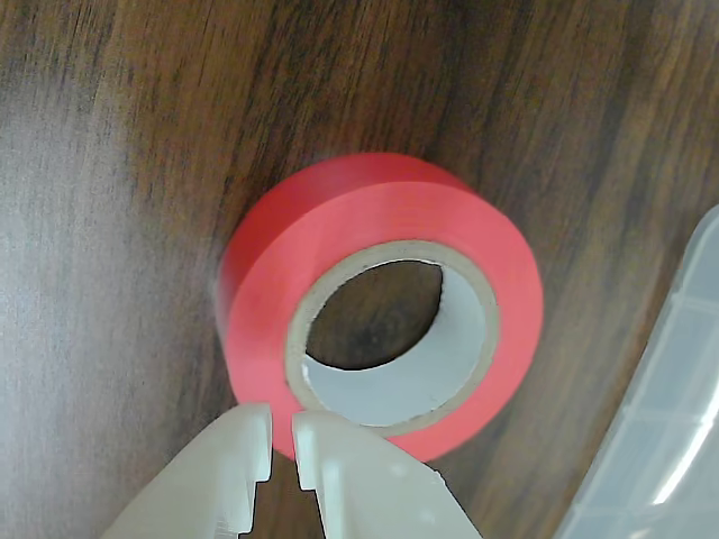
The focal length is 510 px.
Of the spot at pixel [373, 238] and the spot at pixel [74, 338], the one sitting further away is the spot at pixel [74, 338].
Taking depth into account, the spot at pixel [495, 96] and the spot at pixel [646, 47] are 7.7 centimetres apart.
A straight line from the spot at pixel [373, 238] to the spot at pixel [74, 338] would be 10.9 centimetres long.
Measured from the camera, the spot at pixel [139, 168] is 14.3 centimetres away.
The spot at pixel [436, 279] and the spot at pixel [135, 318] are 10.2 centimetres apart.
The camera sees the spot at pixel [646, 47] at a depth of 15.9 centimetres.
